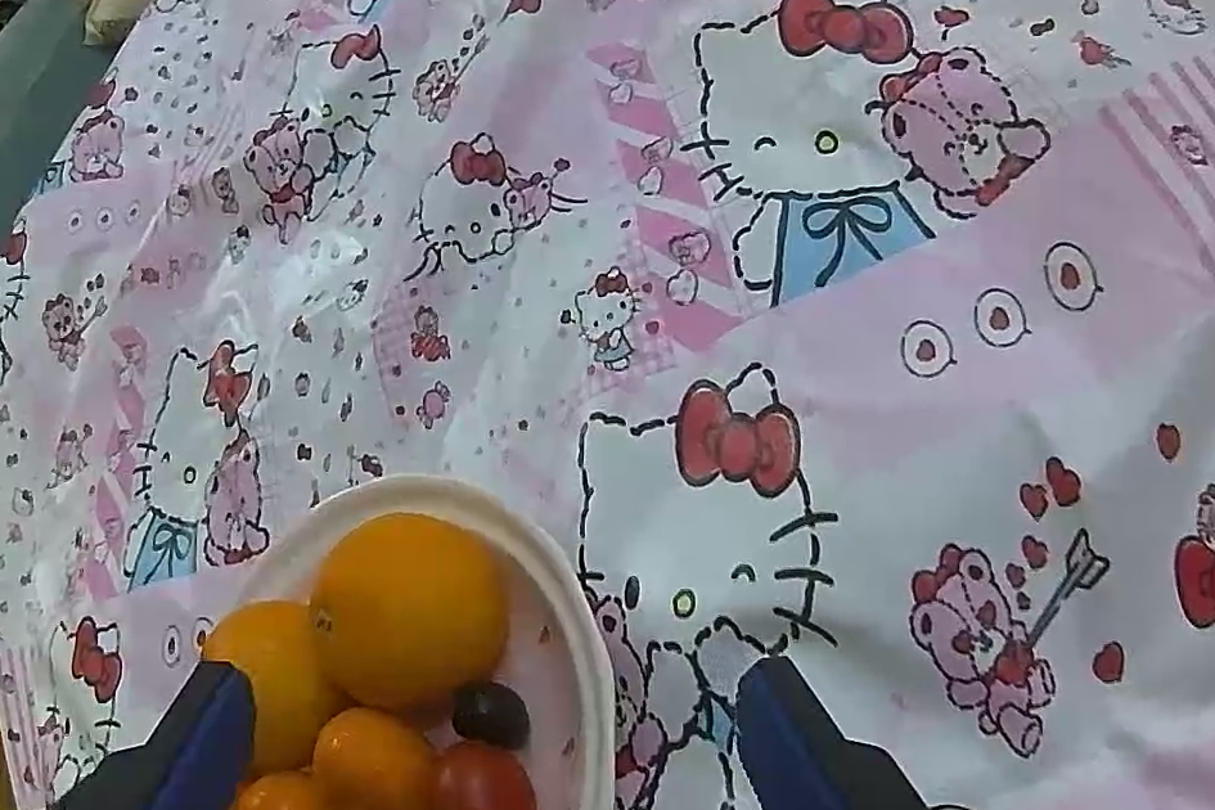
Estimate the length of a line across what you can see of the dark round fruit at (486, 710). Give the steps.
Real span ≈ 2.3 cm
Opposite edges: (453, 702), (529, 722)
Span in pixels = √((529 - 453)² + (722 - 702)²) = 79 px
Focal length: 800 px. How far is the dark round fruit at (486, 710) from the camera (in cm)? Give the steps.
Distance from the camera = focal length · real span / span in pixels = 800 · 2.3 / 79 = 23.3 cm
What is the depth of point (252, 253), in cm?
41.4
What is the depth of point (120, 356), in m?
0.433
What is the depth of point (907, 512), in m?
0.170
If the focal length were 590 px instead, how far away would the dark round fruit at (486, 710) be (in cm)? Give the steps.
Distance from the camera = focal length · real span / span in pixels = 590 · 2.3 / 79 = 17.2 cm
